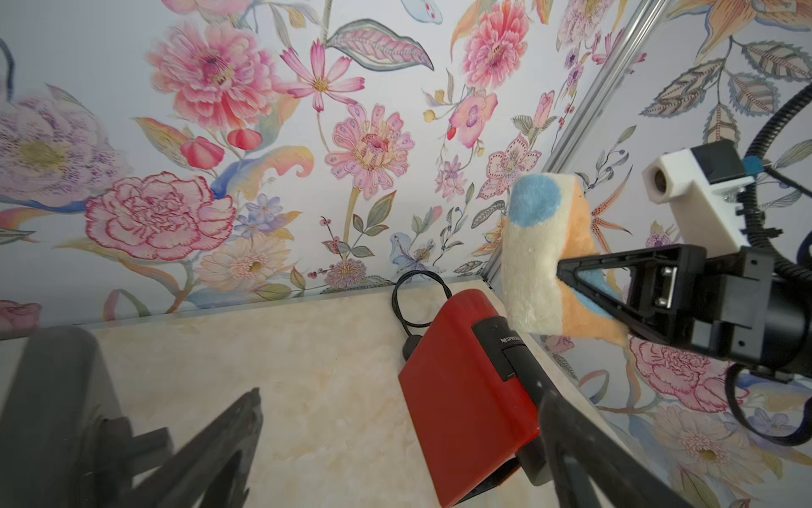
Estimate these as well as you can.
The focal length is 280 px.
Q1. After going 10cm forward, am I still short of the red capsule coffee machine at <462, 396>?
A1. yes

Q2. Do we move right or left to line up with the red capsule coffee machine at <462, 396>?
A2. right

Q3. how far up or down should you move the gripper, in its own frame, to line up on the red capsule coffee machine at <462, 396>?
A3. down by 22.5cm

